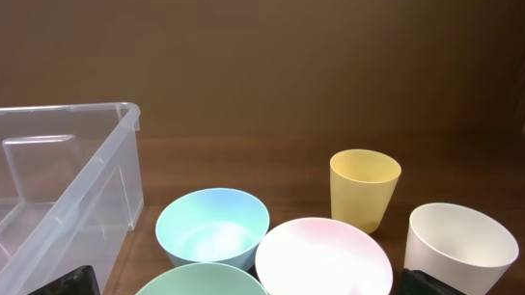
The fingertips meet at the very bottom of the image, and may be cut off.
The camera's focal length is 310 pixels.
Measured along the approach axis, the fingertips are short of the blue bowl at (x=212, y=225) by 25.3 cm.
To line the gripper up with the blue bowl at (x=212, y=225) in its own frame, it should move 5.5 cm to the left and 15.6 cm down.
